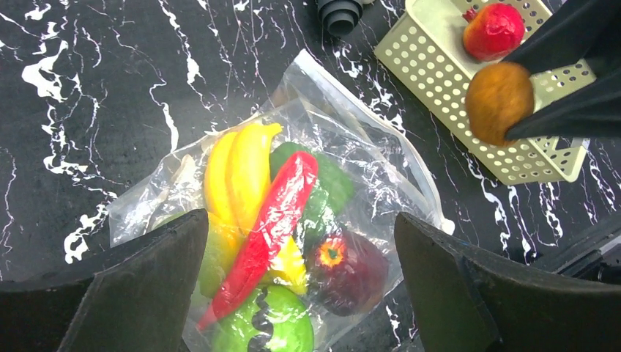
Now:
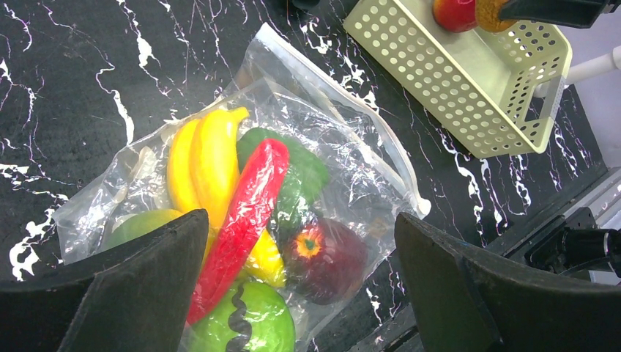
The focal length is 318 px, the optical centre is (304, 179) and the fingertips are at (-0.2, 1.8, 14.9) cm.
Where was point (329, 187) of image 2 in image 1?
[353, 202]
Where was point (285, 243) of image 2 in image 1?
[310, 250]
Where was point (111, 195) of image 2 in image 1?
[155, 195]
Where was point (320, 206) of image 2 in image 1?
[345, 221]
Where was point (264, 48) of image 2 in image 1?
[301, 71]
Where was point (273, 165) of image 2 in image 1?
[303, 175]
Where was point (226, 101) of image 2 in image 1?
[262, 117]
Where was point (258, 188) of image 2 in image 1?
[288, 196]
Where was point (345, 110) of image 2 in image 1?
[373, 131]
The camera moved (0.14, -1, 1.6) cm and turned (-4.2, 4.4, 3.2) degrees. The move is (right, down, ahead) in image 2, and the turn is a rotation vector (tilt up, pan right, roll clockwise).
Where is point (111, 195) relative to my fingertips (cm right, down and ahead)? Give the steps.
In image 1: (155, 195)
Lens distortion: small
With the camera's turn undone = (155, 195) rotated by (4.2, -4.4, -3.2) degrees = (125, 181)
Shift in x = 125 − 111 = 14 px
Pixels from centre = 125 − 304 = -179 px
Depth = (focal length × move right − pixels from centre × move ahead) / shift = (318 × 0.14 − (-179) × 1.6) / 14 = (44.52 − (-286.4)) / 14 = 330.92 / 14 = 23.6 cm
Right of the camera ≈ -14.5 cm
Down from the camera ≈ 1.2 cm
From the fingertips = (right, down, depth) − fingertips = (-14.5, 1.2, 23.6) − (-0.2, 1.8, 14.9) = (-14.3, -0.6, 8.7) cm
Between the fingers? no
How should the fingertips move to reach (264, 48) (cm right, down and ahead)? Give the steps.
In image 1: (301, 71)
Lens distortion: small
With the camera's turn undone = (301, 71) rotated by (4.2, -4.4, -3.2) degrees = (269, 45)
Shift in x = 269 − 264 = 5 px, too small to triangulate
Depth ≈ 26.2 cm
Right of the camera = (x − centre x) × depth / focal length = (264 − 304) × 26.2 / 318 = -3.3 cm
Down from the camera = (y − centre y) × depth / focal length = (48 − 179) × 26.2 / 318 = -10.8 cm
From the fingertips = (right, down, depth) − fingertips = (-3.3, -10.8, 26.2) − (-0.2, 1.8, 14.9) = (-3.1, -12.6, 11.3) cm
Between the fingers? no
